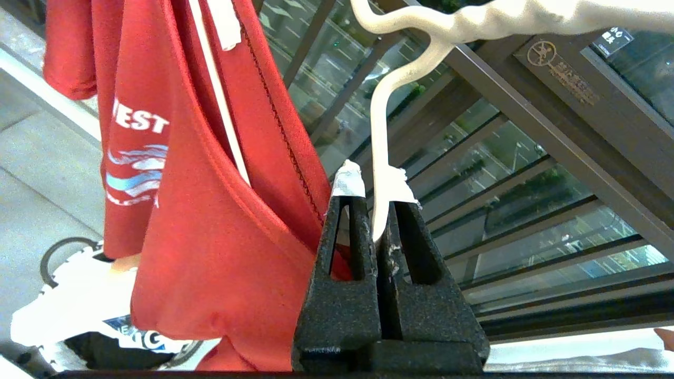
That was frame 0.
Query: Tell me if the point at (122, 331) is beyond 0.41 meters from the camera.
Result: Yep
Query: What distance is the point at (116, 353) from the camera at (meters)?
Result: 0.653
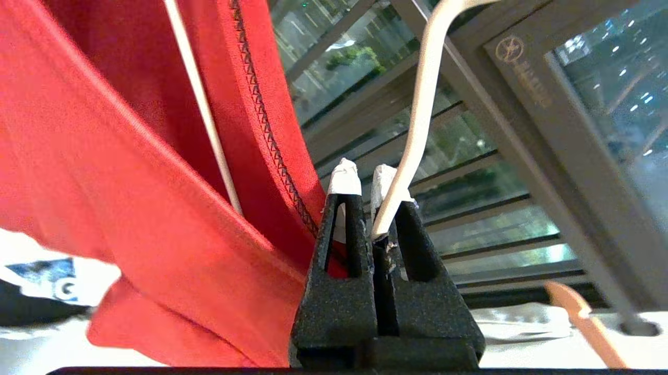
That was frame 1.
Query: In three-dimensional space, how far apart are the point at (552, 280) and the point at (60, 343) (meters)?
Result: 1.066
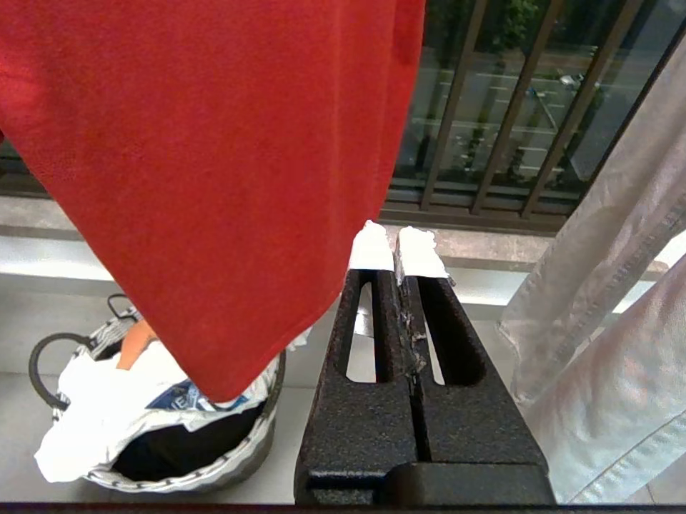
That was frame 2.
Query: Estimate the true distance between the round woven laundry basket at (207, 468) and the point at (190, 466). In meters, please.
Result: 0.050
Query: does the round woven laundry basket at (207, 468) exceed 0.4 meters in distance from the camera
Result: Yep
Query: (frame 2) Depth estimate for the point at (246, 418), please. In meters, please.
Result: 0.751
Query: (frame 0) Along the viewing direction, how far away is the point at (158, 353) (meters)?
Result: 0.665
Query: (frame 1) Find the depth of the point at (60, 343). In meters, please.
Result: 0.622
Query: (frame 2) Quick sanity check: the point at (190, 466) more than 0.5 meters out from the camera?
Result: Yep
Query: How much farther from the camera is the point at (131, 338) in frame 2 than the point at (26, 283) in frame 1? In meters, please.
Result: 0.210
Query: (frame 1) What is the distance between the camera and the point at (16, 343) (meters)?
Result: 0.590
